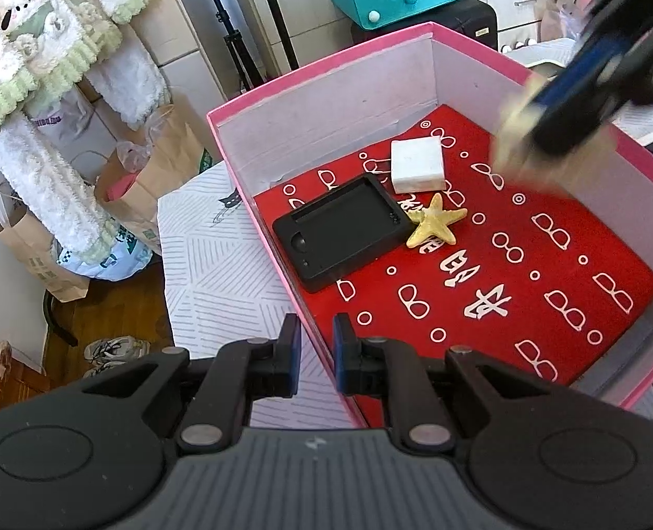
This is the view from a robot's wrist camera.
How far does the camera sit from the spot at pixel (475,20), in millimeters? Answer in a sentence.
Measured from the camera, the spot at pixel (475,20) is 778 mm away.
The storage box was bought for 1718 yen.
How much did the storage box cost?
1718 yen
Which one's nearer, point (166,4) or point (339,475)? Answer in a sentence.
Of point (166,4) and point (339,475), the shallower in depth is point (339,475).
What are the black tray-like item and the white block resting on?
They are resting on a red mat with white printed designs, inside a pink-edged box.
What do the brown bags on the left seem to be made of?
Brown paper
please estimate depth for point (18,319)
Use millimeters. Answer in a sentence.
The z-distance from the camera to point (18,319) is 958 mm.
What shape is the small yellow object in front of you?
It is shaped like a five-pointed star, similar to a starfish.
